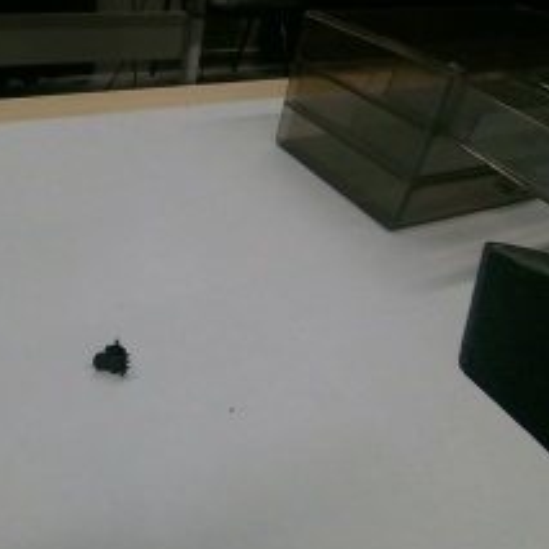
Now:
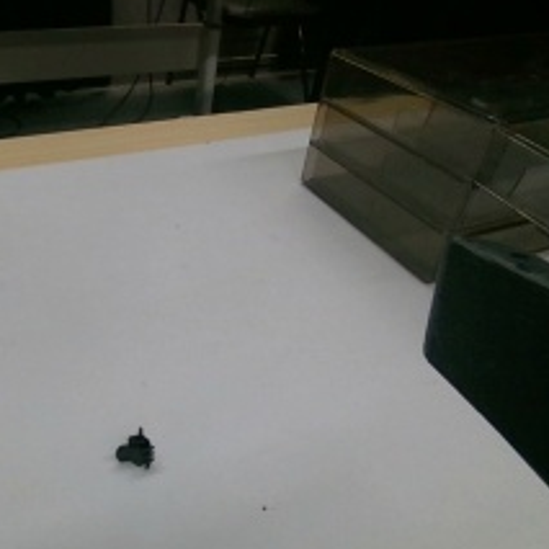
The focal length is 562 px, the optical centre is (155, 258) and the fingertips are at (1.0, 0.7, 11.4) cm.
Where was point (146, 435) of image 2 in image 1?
[122, 345]
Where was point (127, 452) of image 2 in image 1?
[104, 359]
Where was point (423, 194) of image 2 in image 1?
[389, 145]
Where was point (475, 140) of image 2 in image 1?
[436, 90]
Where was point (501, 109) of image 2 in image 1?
[459, 60]
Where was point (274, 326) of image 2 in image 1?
[247, 263]
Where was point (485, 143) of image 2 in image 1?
[444, 92]
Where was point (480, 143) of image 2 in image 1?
[440, 92]
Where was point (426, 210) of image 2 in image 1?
[391, 160]
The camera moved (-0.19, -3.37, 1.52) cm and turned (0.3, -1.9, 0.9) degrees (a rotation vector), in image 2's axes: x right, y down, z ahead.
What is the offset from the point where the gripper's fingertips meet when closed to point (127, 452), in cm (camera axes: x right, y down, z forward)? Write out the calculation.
Same point in image 1: (104, 359)
Lens distortion: small
Corrected for the turn = (104, 359) rotated by (-0.3, 1.9, -0.9) degrees = (124, 362)
Disparity in y = 362 - 452 = -90 px
Pixels from centre = 362 - 258 = 104 px
Depth = (focal length * move down - pixels from centre * move ahead) / disparity = (562 * (-3.37) - 104 * 1.52) / (-90) = (-1893.94 - 158.08) / (-90) = -2052.02 / (-90) = 22.8 cm
Right of the camera = (x - centre x) * depth / focal length = (127 - 155) * 22.8 / 562 = -1.1 cm
Down from the camera = (y - centre y) * depth / focal length = (452 - 258) * 22.8 / 562 = 7.9 cm
Offset = (right, down, depth) - fingertips = (-1.1, 7.9, 22.8) - (1.0, 0.7, 11.4) = (-2.1, 7.2, 11.4) cm
Between the fingers? no
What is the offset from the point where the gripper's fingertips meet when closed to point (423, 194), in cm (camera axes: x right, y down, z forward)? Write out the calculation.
Same point in image 1: (389, 145)
Lens distortion: small
Corrected for the turn = (389, 145) rotated by (-0.3, 1.9, -0.9) degrees = (409, 143)
Disparity in y = 143 - 194 = -51 px
Pixels from centre = 143 - 258 = -115 px
Depth = (focal length * move down - pixels from centre * move ahead) / disparity = (562 * (-3.37) - (-115) * 1.52) / (-51) = (-1893.94 - (-174.8)) / (-51) = -1719.14 / (-51) = 33.7 cm
Right of the camera = (x - centre x) * depth / focal length = (423 - 155) * 33.7 / 562 = 16.1 cm
Down from the camera = (y - centre y) * depth / focal length = (194 - 258) * 33.7 / 562 = -3.8 cm
Offset = (right, down, depth) - fingertips = (16.1, -3.8, 33.7) - (1.0, 0.7, 11.4) = (15.1, -4.5, 22.3) cm
Between the fingers? no
